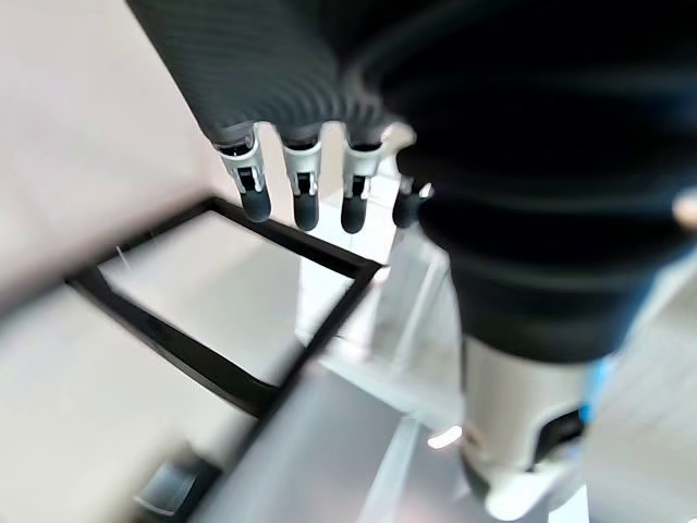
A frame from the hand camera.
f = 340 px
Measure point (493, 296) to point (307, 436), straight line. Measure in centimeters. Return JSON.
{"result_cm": 36.0}
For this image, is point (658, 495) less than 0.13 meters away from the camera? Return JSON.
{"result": false}
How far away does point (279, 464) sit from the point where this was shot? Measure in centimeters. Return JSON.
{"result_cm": 34.7}
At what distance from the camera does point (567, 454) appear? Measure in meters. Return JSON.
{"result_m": 0.076}
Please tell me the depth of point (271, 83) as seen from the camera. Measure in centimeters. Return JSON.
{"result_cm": 6.6}
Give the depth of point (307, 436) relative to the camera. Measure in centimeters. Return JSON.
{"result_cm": 36.8}
